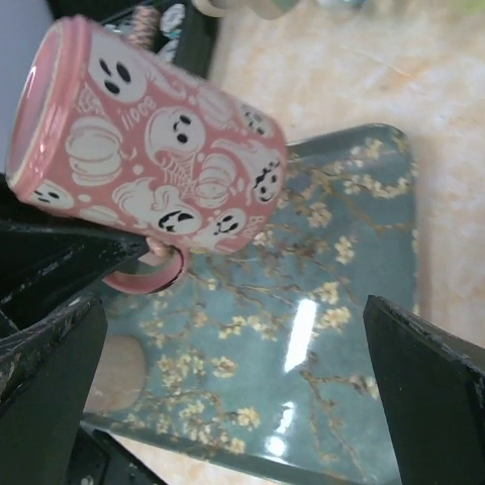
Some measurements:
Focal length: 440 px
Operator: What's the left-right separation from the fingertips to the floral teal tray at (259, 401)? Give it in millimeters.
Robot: right: 16 mm
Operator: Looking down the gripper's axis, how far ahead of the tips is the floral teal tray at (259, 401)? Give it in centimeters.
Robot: 7.0 cm
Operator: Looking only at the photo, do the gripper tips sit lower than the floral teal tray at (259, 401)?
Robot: no
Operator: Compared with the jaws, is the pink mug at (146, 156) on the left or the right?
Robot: left
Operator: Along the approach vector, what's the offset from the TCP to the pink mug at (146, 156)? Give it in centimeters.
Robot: 7.0 cm
